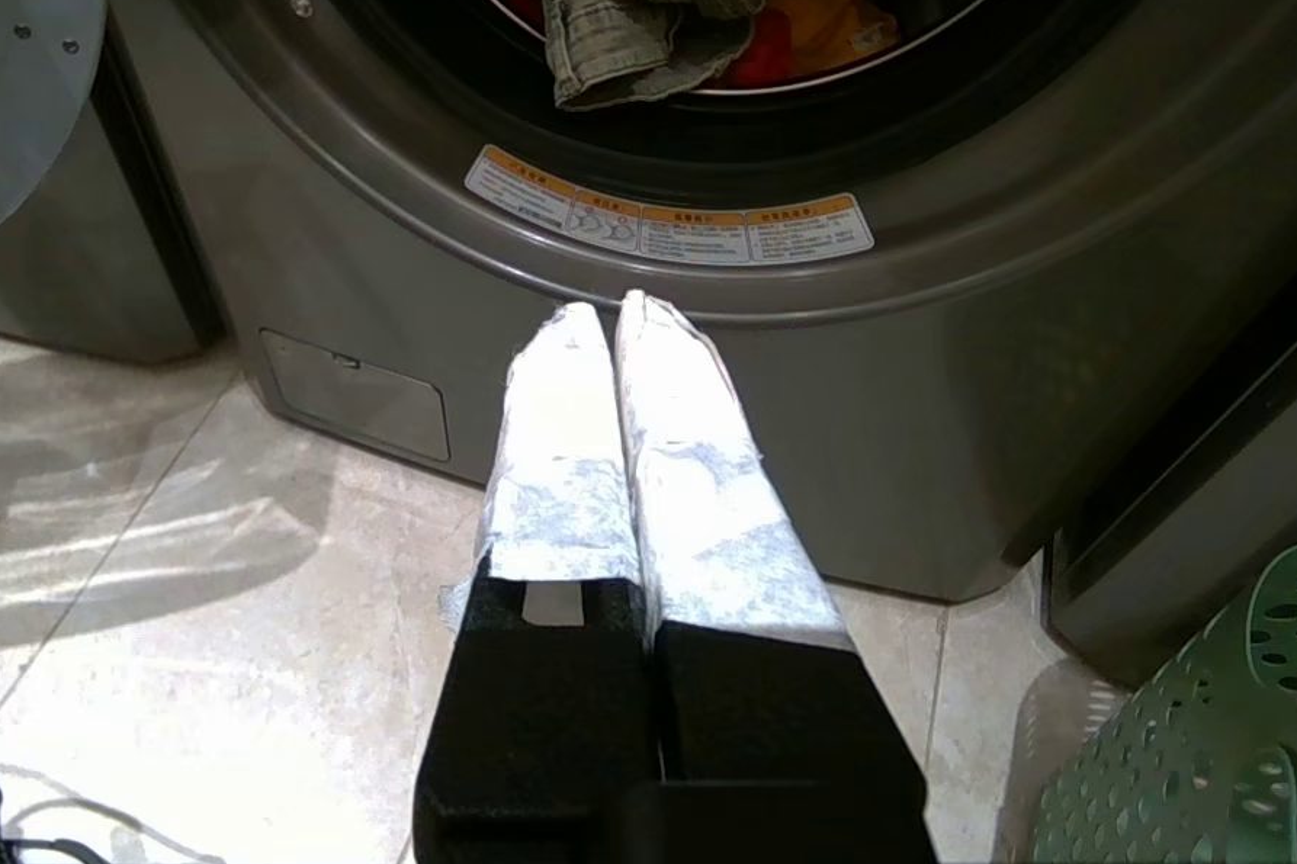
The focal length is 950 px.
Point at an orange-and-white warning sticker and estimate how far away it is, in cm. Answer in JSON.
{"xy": [809, 231], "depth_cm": 52.7}
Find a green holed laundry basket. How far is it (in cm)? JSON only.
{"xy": [1274, 761], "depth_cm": 36.8}
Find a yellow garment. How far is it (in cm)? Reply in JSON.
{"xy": [841, 25], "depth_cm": 67.5}
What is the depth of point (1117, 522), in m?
0.66
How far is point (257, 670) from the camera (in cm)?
72.5
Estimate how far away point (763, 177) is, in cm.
51.4
